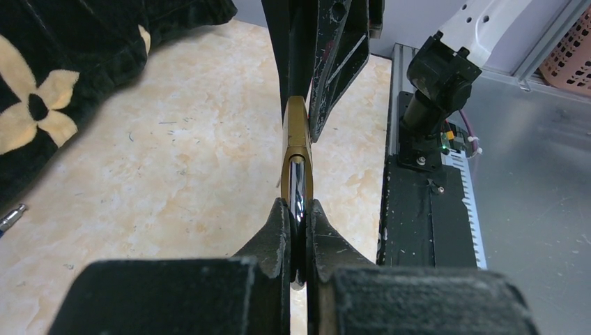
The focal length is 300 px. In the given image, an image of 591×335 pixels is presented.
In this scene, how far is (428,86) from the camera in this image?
418 mm

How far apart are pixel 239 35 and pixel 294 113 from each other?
561 mm

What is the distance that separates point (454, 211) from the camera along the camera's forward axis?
0.412m

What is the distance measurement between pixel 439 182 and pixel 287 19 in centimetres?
35.8

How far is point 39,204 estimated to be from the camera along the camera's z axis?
0.337 meters

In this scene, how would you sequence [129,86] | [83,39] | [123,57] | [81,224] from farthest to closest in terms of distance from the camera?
[129,86] → [123,57] → [83,39] → [81,224]

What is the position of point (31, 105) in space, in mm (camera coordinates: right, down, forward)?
(-304, -70, 336)

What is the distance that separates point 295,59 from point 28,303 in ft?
1.067

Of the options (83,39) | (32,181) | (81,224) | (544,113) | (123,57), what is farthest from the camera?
(544,113)

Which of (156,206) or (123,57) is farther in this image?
(123,57)

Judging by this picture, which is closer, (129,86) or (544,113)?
(129,86)

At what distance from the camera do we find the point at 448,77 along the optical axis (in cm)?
39.4

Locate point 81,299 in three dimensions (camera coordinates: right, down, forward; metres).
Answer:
(-0.025, 0.015, 0.033)

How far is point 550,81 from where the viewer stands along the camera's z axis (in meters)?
0.694

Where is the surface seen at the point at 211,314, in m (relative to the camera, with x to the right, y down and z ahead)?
(-0.010, 0.016, 0.032)

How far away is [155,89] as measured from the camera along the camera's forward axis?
49.5cm

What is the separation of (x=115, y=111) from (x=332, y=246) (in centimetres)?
47.5

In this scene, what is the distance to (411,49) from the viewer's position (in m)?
0.712

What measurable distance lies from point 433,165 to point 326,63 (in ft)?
1.123

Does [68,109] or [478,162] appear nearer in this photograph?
[68,109]

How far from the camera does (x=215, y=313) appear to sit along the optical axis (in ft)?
0.107

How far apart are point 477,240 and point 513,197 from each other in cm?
12.0

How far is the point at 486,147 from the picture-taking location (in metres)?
0.519
